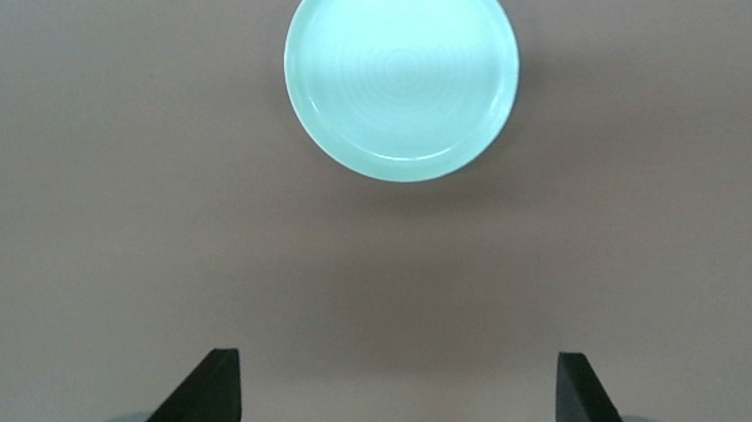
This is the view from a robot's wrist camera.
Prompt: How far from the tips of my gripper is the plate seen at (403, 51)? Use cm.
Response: 30.5 cm

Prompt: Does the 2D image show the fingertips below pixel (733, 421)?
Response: no

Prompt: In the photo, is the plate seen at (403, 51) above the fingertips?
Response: yes

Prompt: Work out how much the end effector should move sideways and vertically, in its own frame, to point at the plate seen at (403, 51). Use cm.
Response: left by 1.4 cm, up by 12.6 cm

